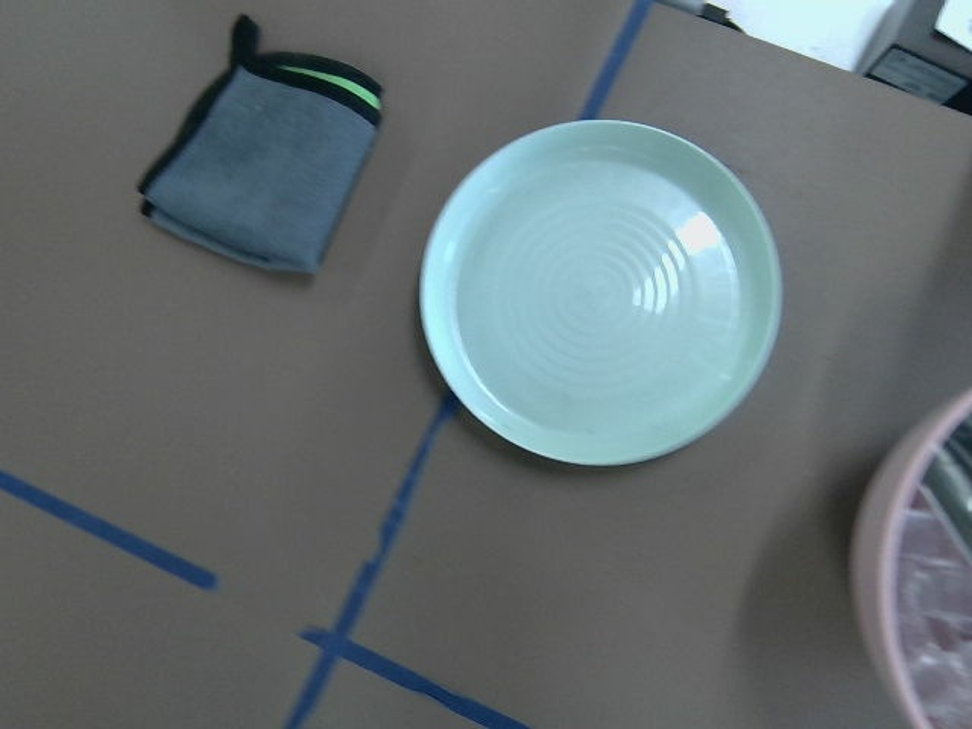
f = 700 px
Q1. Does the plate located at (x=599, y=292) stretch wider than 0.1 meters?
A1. Yes

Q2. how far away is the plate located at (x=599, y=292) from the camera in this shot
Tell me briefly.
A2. The range from the camera to the plate located at (x=599, y=292) is 38 centimeters.

